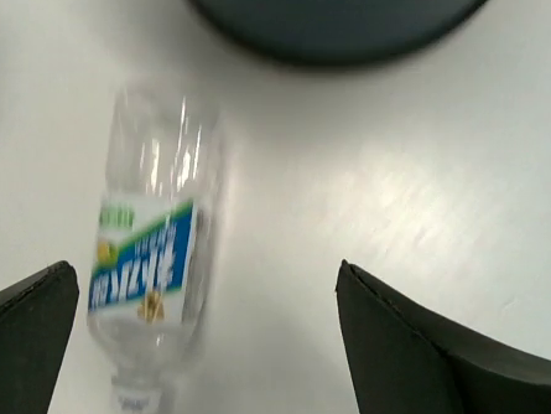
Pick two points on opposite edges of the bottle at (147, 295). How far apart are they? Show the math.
True size ≈ 21.5 cm
Opposite edges: (132, 413), (175, 88)
Apparent size = √((175 - 132)² + (413 - 88)²) = 328 px
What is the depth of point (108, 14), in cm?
35.9
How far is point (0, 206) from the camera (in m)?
0.36
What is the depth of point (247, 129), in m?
0.33
